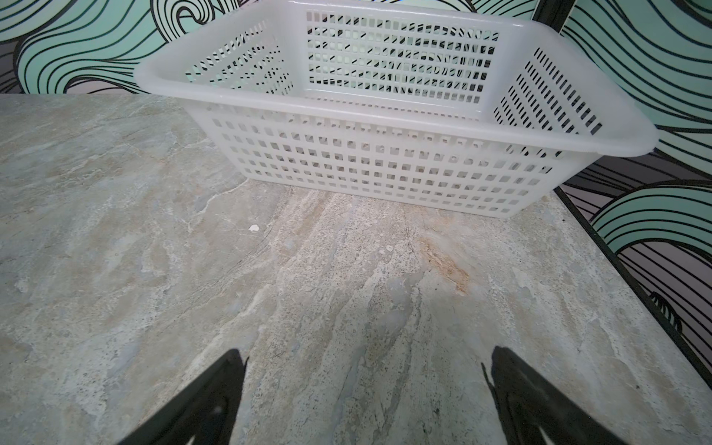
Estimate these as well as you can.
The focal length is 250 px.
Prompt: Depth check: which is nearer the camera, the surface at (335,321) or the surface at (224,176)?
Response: the surface at (335,321)

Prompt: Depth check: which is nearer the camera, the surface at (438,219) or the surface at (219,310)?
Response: the surface at (219,310)

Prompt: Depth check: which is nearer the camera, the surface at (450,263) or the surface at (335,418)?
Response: the surface at (335,418)

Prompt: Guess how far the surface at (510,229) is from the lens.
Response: ~9.4 inches

